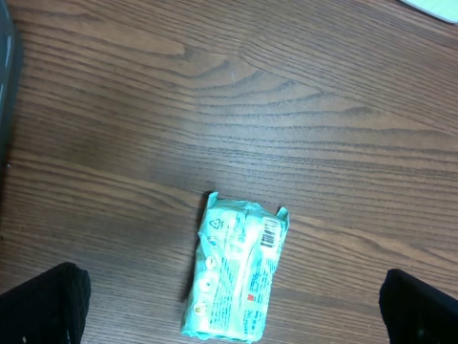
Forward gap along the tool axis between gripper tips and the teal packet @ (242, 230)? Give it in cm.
14.8 cm
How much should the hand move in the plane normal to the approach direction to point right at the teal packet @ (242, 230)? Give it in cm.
0.9 cm right; 9.0 cm down
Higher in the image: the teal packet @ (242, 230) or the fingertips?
the teal packet @ (242, 230)
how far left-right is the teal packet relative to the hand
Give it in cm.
0.9 cm right
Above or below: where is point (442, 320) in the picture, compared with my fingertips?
below
